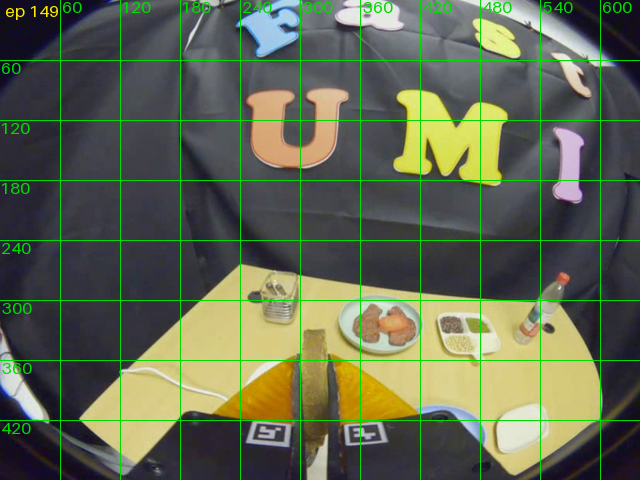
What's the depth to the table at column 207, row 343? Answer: I'd estimate 46.3 centimetres.
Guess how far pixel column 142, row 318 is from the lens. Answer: Its depth is about 69.5 centimetres.
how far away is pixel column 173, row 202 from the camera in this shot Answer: 75.9 centimetres from the camera.
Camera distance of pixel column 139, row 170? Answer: Somewhere near 60.6 centimetres.
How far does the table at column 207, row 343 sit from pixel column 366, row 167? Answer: My estimate is 68.5 centimetres.
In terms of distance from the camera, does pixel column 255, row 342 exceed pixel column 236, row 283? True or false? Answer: false
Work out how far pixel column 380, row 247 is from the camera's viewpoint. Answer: The camera is 78.2 centimetres from pixel column 380, row 247.
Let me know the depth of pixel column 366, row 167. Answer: That's 71.4 centimetres.
